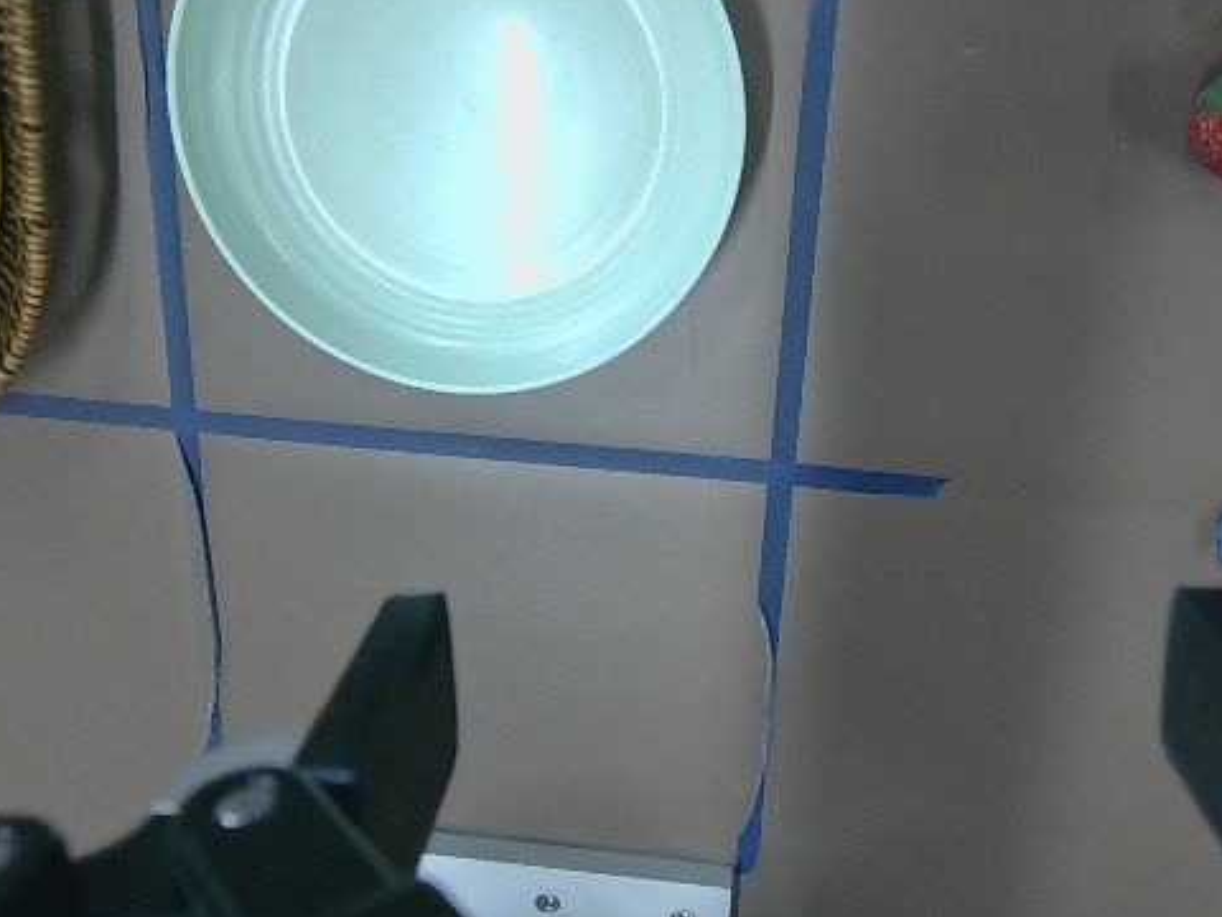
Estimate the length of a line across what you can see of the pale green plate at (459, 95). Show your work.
Actual span ≈ 19.7 cm
Edge pixels: (169, 98), (742, 98)
Apparent span = 742 - 169 = 573 px
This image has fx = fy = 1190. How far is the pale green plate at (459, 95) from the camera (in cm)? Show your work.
Depth = focal length × actual span / apparent span = 1190 × 19.7 / 573 = 40.9 cm
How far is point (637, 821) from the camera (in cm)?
52.1
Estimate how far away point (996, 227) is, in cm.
42.2
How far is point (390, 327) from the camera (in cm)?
43.8
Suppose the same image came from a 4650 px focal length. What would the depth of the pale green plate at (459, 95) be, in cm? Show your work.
Depth = focal length × actual span / apparent span = 4650 × 19.7 / 573 = 159.9 cm
